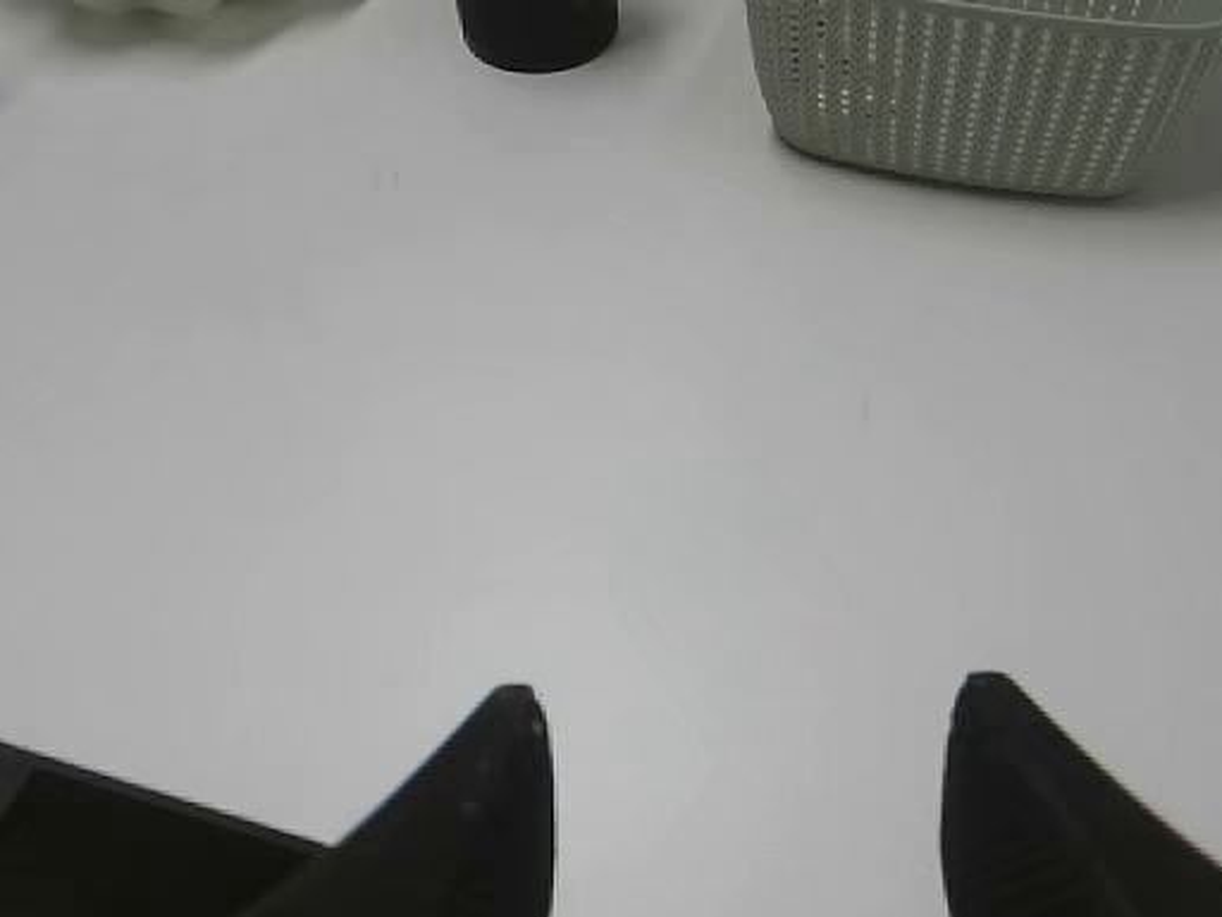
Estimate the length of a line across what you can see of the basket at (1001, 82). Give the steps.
Actual size ≈ 17.7 cm
Edges: (764, 99), (1196, 99)
Size in the image = 1196 − 764 = 432 px
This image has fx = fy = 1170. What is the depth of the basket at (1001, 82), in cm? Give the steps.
Depth = focal length × actual size / size in the image = 1170 × 17.7 / 432 = 47.9 cm
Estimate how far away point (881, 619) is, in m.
0.389
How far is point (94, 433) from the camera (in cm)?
43.4
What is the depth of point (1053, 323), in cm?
47.0
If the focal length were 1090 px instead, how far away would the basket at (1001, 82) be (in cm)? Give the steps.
Depth = focal length × actual size / size in the image = 1090 × 17.7 / 432 = 44.7 cm
